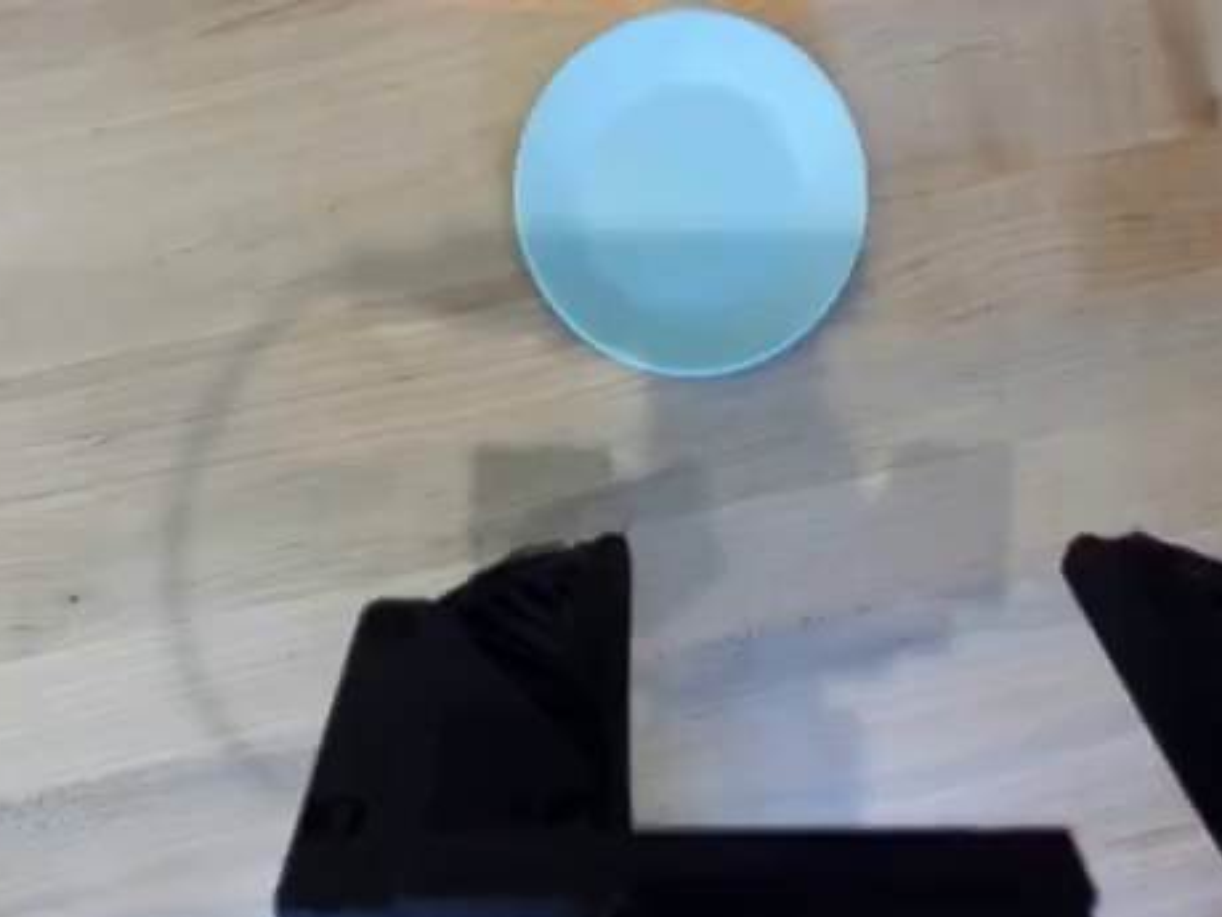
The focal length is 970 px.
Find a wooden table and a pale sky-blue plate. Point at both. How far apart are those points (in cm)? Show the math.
Wooden table: pixel (25, 320), depth ≈ 31.3 cm
Pale sky-blue plate: pixel (692, 192), depth ≈ 31.7 cm
Gap in the image plane ≈ 22.0 cm
Depth gap = 31.7 - 31.3 = 0.4 cm
Distance = √(gap in the image plane² + depth gap²) = √(22.0² + 0.4²) = 22.0 cm
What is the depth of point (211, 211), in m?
0.312
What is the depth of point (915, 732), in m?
0.352
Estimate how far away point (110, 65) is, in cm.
30.4
